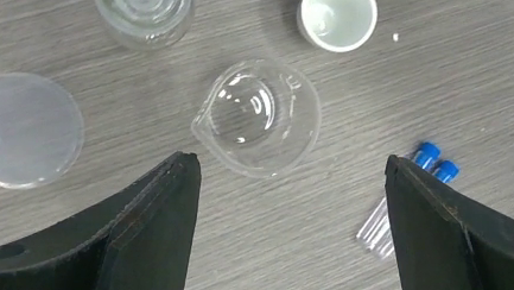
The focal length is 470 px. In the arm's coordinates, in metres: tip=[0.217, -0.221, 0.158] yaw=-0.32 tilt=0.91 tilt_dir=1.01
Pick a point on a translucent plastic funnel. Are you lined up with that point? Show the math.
Translucent plastic funnel: pixel (18, 124)
Where the gripper would land if lowered vertically: (226, 137)
Gap right in the image ~ -0.114 m
Gap up in the image ~ 0.010 m
Image right, in the arm's axes = (cos(yaw), sin(yaw)) = (cos(-0.32), sin(-0.32)) = (0.949, -0.315)
Image up, in the arm's axes = (-sin(yaw), cos(yaw)) = (0.315, 0.949)
Move = gap right * image right + gap up * image up = -0.114 * (0.949, -0.315) + 0.010 * (0.315, 0.949) = (-0.105, 0.045) m
Goal = tip + move = (0.217, -0.221) + (-0.105, 0.045) = (0.112, -0.176) m
Distance to move = sqrt((-0.105)**2 + 0.045**2) = 0.114 m
Lined up (within 0.02 m)? 0.114 >= 0.02, so no
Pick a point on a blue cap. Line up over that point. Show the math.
Blue cap: pixel (429, 153)
Where the gripper would land if lowered vertically: (226, 137)
Gap right in the image ~ 0.136 m
Gap up in the image ~ -0.014 m
Image right, in the arm's axes = (cos(yaw), sin(yaw)) = (cos(-0.32), sin(-0.32)) = (0.949, -0.315)
Image up, in the arm's axes = (-sin(yaw), cos(yaw)) = (0.315, 0.949)
Move = gap right * image right + gap up * image up = 0.136 * (0.949, -0.315) + (-0.014) * (0.315, 0.949) = (0.125, -0.056) m
Goal = tip + move = (0.217, -0.221) + (0.125, -0.056) = (0.342, -0.277) m
Distance to move = sqrt(0.125**2 + (-0.056)**2) = 0.137 m
Lined up before moving (within 0.02 m)? 0.137 >= 0.02, so no
